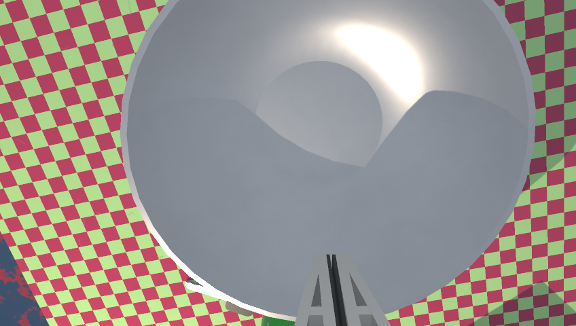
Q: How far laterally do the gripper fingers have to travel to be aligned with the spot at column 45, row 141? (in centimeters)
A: Approximately 17 centimeters to the left.
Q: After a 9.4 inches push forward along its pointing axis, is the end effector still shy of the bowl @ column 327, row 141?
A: No
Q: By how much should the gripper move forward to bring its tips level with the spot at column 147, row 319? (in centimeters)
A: 12 centimeters along the approach axis.
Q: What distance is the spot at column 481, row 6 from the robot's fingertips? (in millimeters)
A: Estimated at 121 millimeters.
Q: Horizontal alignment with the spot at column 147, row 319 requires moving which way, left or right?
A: Going by the photo, left.
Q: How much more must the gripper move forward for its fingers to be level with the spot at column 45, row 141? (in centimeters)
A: Still 12 centimeters.
